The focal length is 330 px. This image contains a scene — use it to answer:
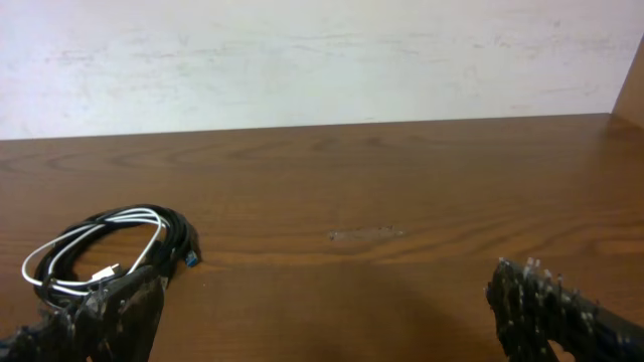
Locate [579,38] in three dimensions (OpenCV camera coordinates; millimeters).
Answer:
(431, -233, 536)

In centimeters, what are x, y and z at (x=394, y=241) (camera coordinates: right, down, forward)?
(8.0, 6.6, 34.5)

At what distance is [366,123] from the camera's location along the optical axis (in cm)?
60.9

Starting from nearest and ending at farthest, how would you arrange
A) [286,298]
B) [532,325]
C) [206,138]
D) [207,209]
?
[532,325] < [286,298] < [207,209] < [206,138]

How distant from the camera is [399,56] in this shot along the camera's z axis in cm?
54.7

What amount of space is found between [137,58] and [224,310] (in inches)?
18.35

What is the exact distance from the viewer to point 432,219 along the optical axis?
0.372 meters

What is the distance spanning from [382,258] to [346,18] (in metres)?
0.385

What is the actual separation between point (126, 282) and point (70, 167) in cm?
55.8

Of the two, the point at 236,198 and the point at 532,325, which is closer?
the point at 532,325

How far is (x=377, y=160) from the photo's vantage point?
1.613 feet

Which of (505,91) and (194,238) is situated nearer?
(194,238)

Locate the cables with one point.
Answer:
(106, 250)

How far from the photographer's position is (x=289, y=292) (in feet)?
0.976

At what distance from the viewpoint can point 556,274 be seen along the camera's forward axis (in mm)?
300

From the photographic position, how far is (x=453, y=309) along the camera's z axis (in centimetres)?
27.5

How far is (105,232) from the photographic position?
1.228 feet

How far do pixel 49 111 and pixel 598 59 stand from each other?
3.191 feet
